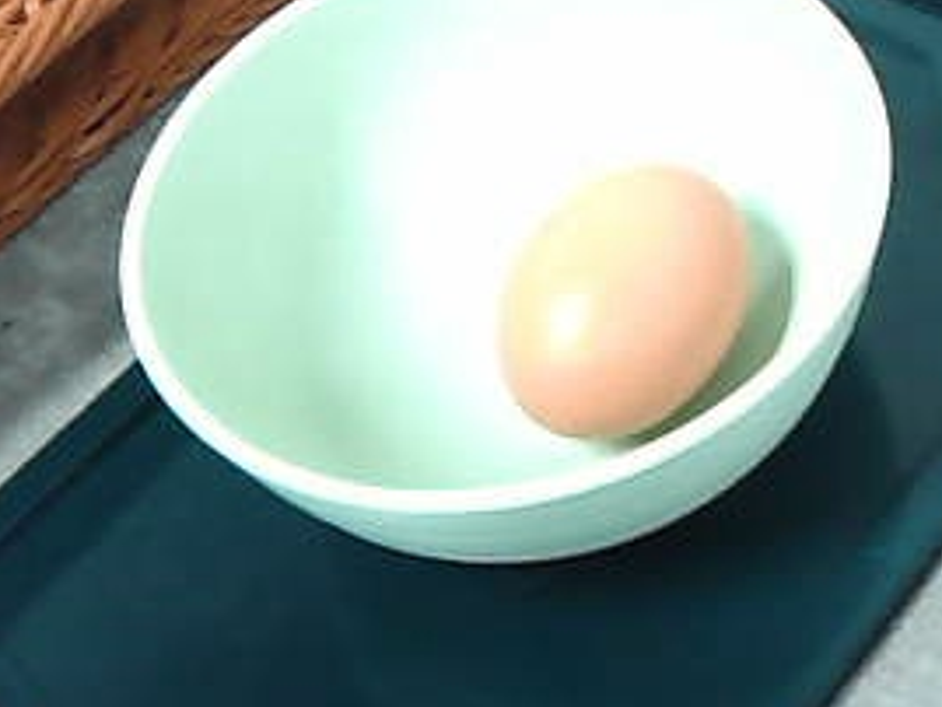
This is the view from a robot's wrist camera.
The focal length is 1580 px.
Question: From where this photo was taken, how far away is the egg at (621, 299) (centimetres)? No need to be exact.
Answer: 28 cm

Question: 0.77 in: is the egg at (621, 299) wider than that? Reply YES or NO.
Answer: YES

